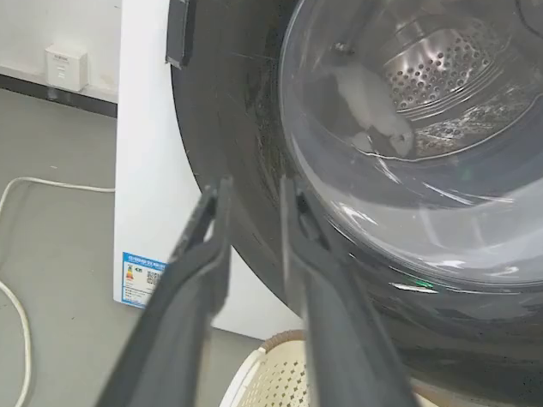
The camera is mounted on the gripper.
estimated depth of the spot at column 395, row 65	41 cm
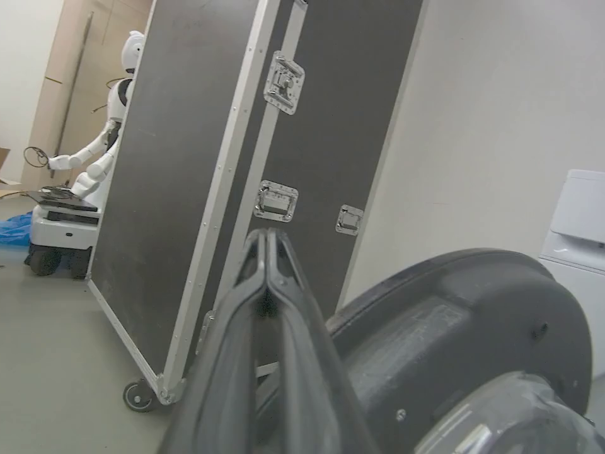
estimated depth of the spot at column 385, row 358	17 cm
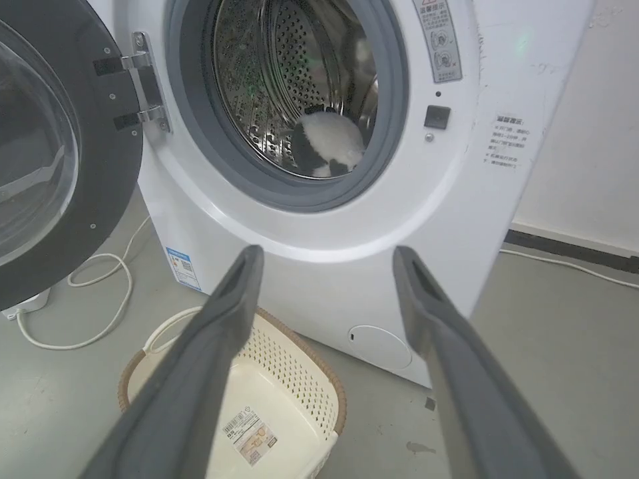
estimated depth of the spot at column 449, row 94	31 cm
